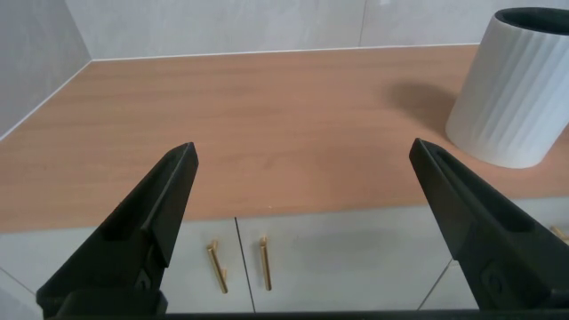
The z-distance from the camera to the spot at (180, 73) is 76 centimetres.
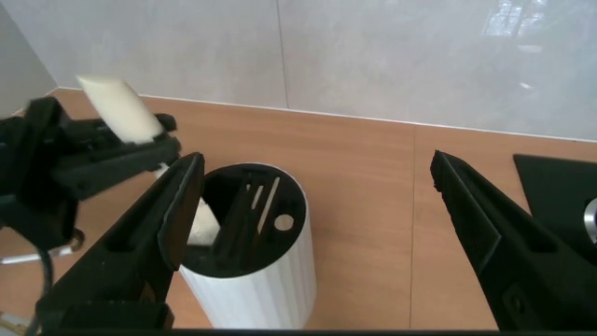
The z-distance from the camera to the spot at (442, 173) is 12 centimetres.
